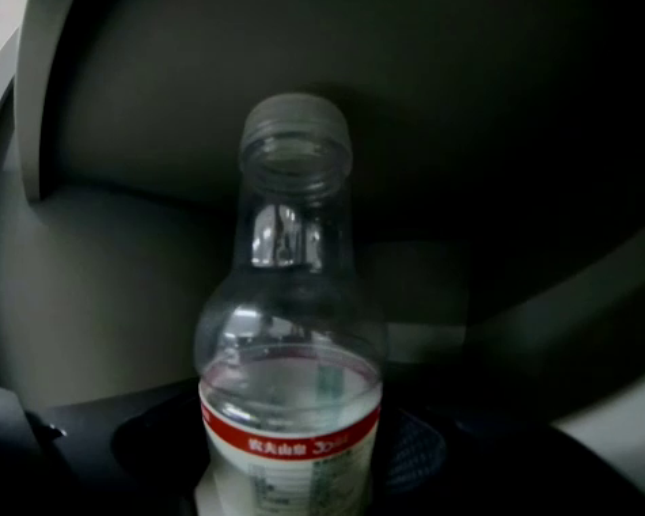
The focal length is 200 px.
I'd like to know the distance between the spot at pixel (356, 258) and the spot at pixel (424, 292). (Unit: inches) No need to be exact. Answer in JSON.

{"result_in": 5}

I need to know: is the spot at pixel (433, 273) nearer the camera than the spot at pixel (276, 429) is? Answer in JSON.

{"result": false}

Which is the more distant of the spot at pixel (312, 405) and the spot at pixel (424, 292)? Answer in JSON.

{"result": "spot at pixel (424, 292)"}

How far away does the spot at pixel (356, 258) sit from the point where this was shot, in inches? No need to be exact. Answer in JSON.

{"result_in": 13}

